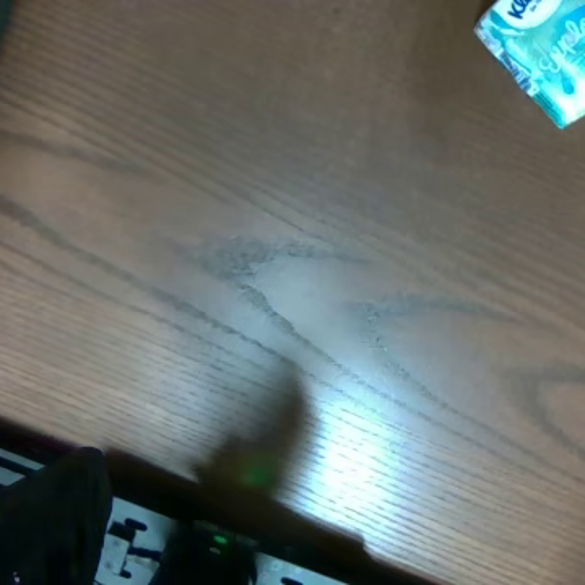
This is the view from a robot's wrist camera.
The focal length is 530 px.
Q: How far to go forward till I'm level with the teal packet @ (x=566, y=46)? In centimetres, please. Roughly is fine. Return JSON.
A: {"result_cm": 23}
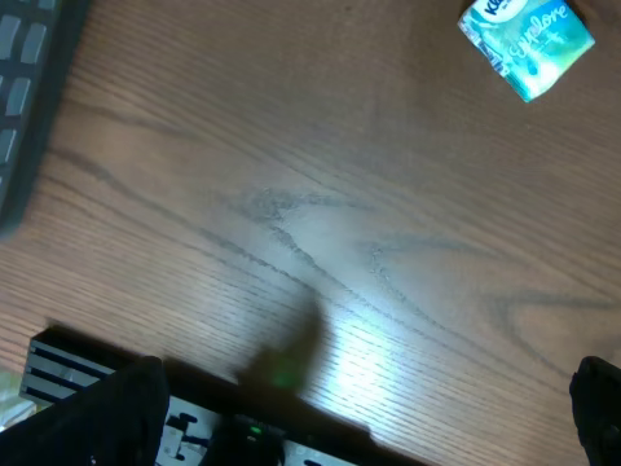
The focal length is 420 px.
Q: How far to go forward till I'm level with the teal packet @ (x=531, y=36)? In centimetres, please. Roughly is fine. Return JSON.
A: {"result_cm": 23}
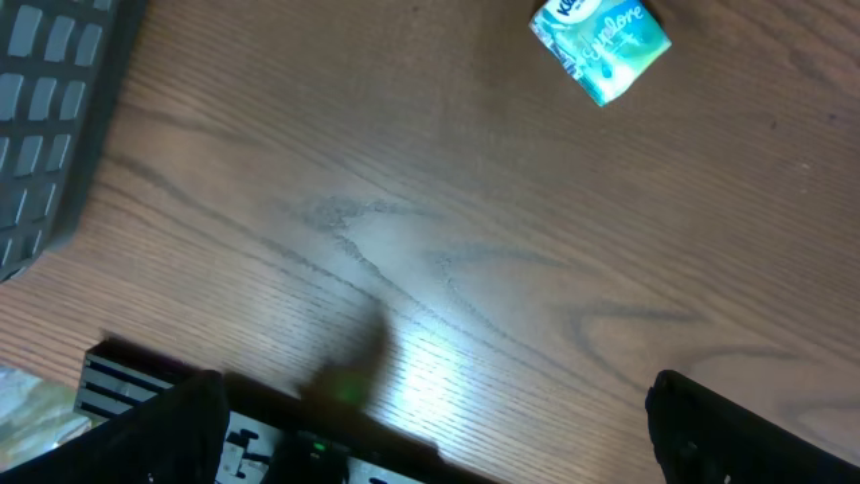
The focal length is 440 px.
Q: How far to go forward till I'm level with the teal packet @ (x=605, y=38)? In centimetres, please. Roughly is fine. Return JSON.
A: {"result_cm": 23}
